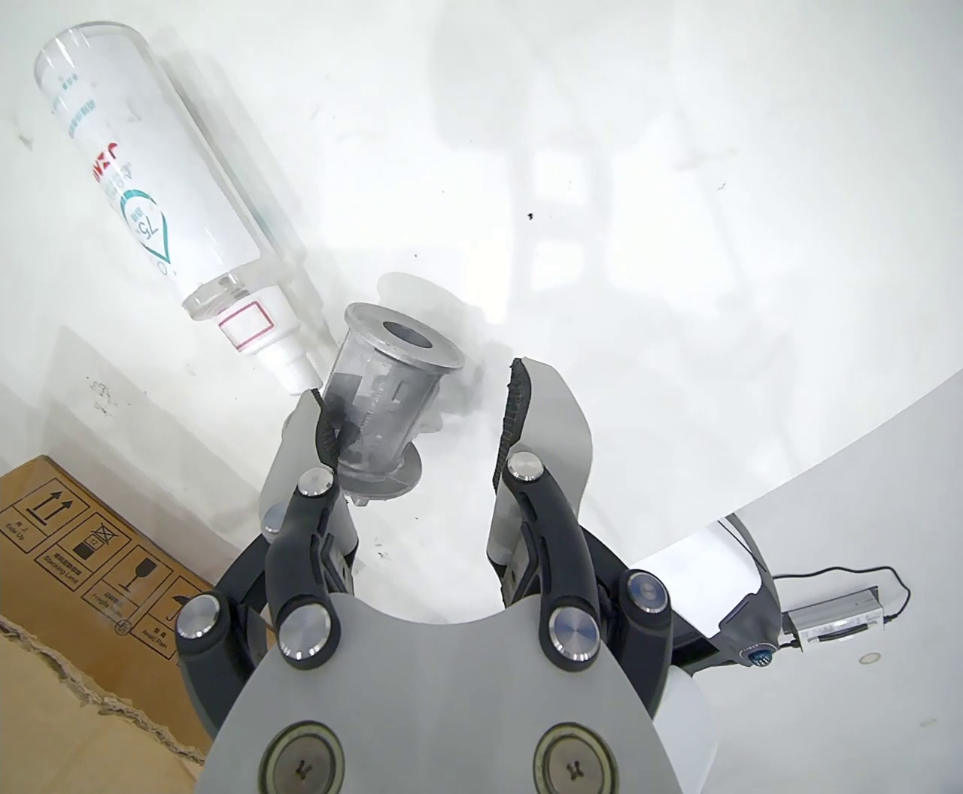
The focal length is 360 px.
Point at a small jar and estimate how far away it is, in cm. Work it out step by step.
Pixel: (383, 407)
Opposite edges: (325, 387), (421, 424)
Size in pixels = √((421 − 325)² + (424 − 387)²) = 103 px
Physical size ≈ 3.2 cm
Distance from the camera = focal length × physical size ÷ size in pixels = 360 × 3.2 ÷ 103 = 11.2 cm
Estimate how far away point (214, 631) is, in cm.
6.5
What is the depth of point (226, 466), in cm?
21.1
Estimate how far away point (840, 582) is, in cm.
92.1
